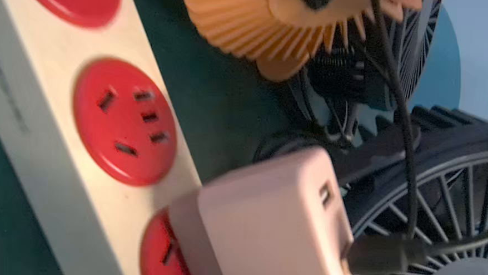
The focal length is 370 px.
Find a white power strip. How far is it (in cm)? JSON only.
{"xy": [26, 50], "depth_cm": 8.5}
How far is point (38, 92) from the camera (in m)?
0.088
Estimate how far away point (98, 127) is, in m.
0.095
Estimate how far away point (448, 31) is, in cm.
51.8
